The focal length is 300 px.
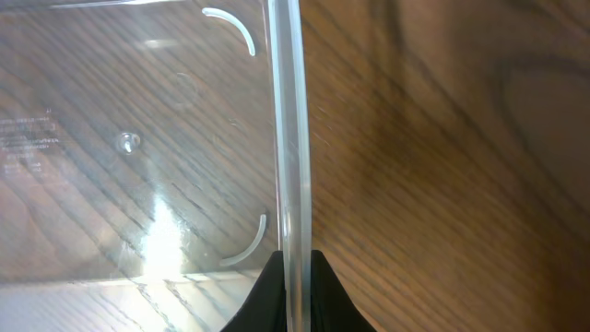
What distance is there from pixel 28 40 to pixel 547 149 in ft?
1.009

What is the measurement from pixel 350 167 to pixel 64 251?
0.177m

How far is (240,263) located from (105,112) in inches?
4.67

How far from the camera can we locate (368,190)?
17.1 centimetres

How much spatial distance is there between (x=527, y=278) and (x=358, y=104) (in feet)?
0.456

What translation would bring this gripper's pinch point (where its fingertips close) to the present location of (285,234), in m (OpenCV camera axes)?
(-0.004, 0.006, 0.078)

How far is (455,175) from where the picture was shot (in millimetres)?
169

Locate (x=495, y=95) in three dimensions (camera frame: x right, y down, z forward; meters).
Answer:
(0.115, -0.039, 0.168)

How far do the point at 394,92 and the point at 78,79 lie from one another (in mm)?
184

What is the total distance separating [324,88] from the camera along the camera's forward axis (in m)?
0.170

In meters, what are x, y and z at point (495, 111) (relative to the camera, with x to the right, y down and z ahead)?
(0.115, -0.030, 0.168)

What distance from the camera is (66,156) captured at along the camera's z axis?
17.6cm

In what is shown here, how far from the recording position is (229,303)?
0.572 feet

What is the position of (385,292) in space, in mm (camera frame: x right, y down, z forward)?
(54, 74, 172)

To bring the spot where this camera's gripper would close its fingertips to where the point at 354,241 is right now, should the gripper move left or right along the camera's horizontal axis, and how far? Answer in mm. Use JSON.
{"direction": "right", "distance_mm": 36}

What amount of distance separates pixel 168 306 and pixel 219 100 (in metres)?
0.125

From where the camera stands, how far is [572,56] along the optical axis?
0.544 feet

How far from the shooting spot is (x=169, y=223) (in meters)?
0.175

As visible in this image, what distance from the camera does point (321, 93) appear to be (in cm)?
17.1

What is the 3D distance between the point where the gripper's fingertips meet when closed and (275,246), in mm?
80

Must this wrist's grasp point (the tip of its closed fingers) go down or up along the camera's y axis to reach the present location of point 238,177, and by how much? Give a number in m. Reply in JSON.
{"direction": "up", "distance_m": 0.027}

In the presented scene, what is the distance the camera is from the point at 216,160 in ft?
0.569
